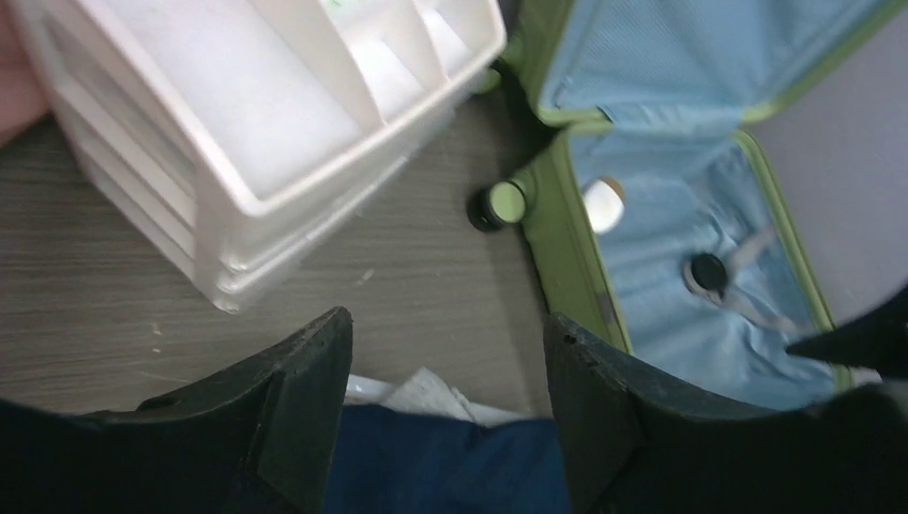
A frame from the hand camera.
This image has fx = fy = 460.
- How far is the navy garment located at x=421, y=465 displaced sideways from the gripper fingers, in cm? Reply in plain English.
- Close to 2.0 cm left.
- tcp to the navy garment along the approach axis, how far
(in cm) Reply in plain English.
- The navy garment is 1.3 cm ahead.
